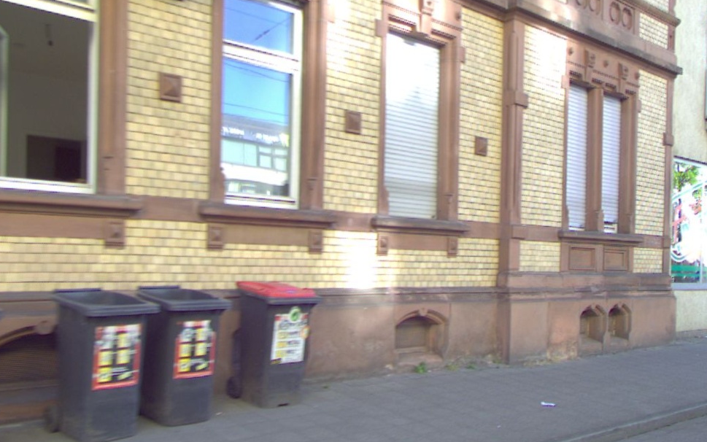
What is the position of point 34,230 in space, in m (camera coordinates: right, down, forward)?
(-2.53, 0.07, 5.63)

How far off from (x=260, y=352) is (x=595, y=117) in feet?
23.5

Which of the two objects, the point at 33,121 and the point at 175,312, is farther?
the point at 33,121

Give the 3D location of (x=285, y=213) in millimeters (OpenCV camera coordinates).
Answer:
(-679, -70, 7208)

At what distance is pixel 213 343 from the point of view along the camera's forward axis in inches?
228

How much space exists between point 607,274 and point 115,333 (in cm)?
828

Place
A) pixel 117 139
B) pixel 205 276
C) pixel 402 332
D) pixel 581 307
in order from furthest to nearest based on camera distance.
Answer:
pixel 581 307 > pixel 402 332 > pixel 205 276 > pixel 117 139

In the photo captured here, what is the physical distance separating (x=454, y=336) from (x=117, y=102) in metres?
4.87

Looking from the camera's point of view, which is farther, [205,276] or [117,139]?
[205,276]

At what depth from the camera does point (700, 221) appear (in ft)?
46.1

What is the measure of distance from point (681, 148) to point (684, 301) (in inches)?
105

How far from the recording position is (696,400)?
311 inches

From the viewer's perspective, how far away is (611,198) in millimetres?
11807

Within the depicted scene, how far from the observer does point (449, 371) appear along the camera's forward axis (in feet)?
27.4

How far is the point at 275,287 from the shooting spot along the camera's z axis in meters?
6.40

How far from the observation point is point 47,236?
5.73m

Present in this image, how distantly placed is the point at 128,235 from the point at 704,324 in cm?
1173

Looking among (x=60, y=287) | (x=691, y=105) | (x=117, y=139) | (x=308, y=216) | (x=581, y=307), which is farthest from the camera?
(x=691, y=105)

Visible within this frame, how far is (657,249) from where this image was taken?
12394 millimetres

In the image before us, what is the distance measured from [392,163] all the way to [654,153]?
230 inches

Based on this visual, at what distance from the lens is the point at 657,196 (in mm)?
12453

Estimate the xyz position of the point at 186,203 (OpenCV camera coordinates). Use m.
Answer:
(-1.53, -0.15, 6.58)

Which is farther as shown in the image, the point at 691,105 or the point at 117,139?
the point at 691,105
